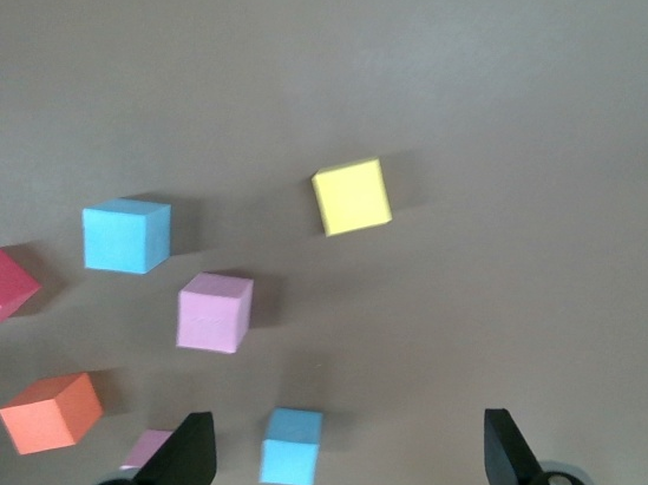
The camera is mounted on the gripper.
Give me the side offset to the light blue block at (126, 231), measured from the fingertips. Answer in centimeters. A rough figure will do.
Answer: left 23 centimeters
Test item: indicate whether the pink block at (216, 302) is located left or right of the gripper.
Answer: left
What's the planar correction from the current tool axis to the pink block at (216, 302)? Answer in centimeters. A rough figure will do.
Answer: left 15 centimeters, down 3 centimeters
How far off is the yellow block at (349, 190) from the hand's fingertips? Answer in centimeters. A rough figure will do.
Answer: about 30 centimeters
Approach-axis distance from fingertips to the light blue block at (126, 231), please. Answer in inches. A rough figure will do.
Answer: about 11 inches
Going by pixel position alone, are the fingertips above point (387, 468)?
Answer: yes
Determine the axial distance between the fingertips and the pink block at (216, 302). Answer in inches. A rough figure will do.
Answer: about 12 inches
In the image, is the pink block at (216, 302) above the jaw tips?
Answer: yes
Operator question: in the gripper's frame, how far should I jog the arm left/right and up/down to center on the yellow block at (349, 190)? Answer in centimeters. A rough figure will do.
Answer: left 2 centimeters, up 9 centimeters
